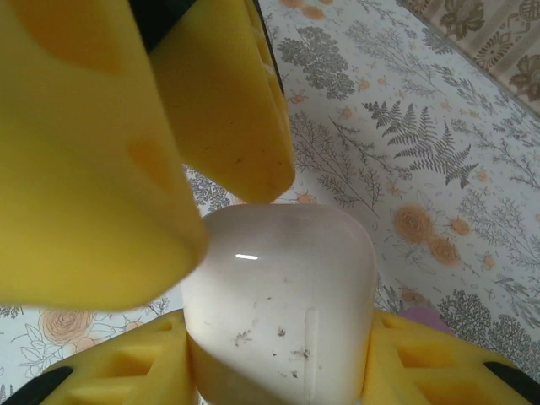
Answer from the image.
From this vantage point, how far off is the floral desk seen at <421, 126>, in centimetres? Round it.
41
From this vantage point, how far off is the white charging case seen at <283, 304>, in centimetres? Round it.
6
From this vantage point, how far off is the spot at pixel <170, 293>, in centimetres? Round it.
29
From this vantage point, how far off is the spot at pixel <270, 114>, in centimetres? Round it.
9
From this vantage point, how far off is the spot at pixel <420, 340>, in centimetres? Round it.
7
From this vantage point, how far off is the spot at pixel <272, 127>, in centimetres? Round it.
9
